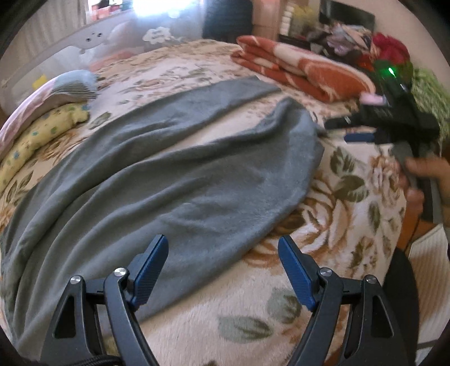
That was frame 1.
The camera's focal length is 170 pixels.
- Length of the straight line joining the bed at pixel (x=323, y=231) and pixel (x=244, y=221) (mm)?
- 102 millimeters.
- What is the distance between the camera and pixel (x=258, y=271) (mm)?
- 162 millimeters.
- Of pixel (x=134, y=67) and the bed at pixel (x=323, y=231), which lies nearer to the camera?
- The bed at pixel (x=323, y=231).
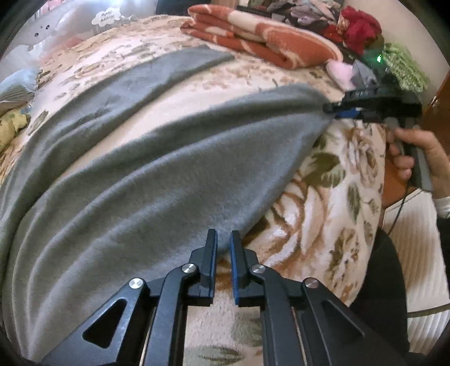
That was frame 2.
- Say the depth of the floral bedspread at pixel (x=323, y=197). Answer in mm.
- 188 millimeters.
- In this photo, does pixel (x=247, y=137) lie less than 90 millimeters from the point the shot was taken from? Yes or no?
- No.
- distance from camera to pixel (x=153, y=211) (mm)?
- 151 millimeters.
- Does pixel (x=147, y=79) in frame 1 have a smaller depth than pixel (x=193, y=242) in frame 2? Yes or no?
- No.
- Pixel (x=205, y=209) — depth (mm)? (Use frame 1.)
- 203 millimeters.
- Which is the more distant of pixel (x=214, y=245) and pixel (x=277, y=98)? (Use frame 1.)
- Pixel (x=277, y=98).
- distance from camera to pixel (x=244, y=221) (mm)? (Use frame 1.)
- 190 millimeters.
